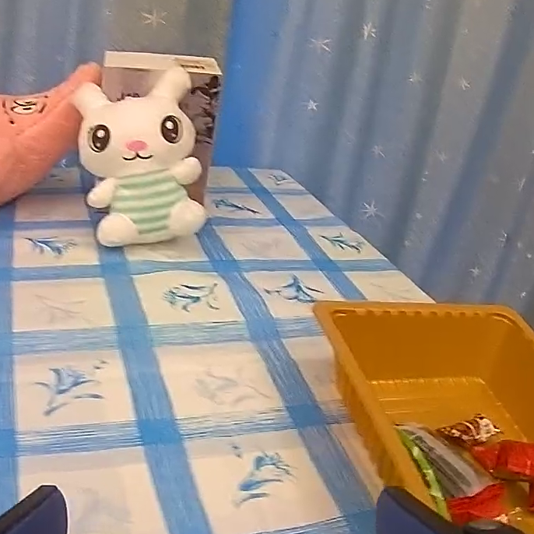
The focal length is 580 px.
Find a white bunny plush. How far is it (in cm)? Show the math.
Position in the image: (135, 144)
Opposite edges: (82, 164), (191, 150)
Size in pixels = sqrt((191 - 82)^2 + (164 - 150)^2) = 110 px
Physical size ≈ 11.6 cm
Distance from the camera = focal length * physical size / size in pixels = 580 * 11.6 / 110 = 61.2 cm
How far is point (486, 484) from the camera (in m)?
0.374
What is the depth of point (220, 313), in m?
0.536
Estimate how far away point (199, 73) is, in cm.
59.7
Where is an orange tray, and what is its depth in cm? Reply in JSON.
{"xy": [433, 365], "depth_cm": 49.8}
